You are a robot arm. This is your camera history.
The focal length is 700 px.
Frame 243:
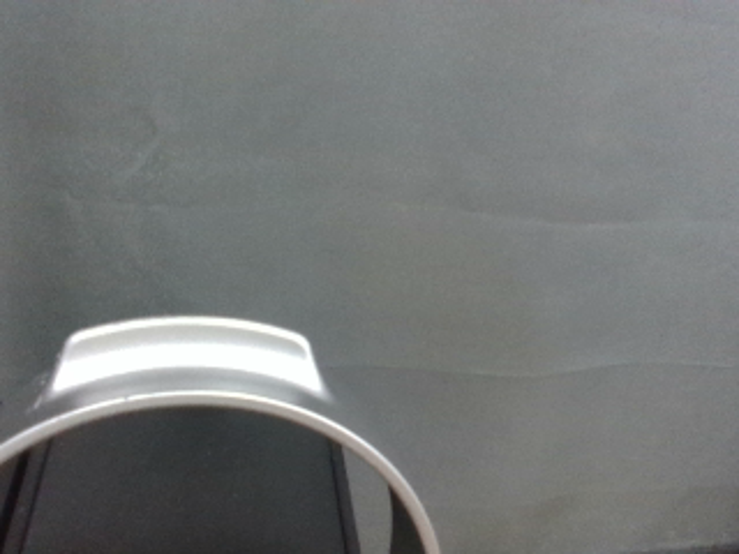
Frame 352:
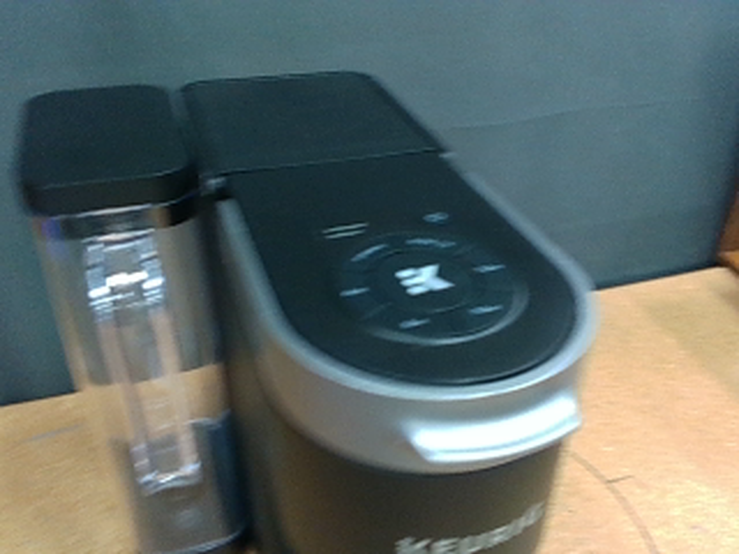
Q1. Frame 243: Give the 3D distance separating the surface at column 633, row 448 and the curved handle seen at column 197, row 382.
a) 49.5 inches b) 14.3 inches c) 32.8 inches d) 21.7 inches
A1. d

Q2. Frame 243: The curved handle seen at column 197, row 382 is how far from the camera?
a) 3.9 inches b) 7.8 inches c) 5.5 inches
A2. c

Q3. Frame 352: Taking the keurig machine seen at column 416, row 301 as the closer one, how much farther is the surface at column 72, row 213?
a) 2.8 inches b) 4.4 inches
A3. a

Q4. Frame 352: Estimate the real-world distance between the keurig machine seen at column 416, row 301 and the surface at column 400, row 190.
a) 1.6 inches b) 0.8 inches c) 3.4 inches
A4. c

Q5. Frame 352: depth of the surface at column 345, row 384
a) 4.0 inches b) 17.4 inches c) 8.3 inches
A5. c

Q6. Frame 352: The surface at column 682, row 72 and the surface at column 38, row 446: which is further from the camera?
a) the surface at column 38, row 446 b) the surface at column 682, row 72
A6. b

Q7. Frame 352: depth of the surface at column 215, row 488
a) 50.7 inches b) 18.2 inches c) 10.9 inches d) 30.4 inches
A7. b

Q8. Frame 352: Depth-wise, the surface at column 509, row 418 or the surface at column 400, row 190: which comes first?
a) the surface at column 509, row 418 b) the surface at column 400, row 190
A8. a

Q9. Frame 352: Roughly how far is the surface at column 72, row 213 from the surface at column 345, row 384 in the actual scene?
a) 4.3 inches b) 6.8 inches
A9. b

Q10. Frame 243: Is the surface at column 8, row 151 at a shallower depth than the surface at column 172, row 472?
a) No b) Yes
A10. a

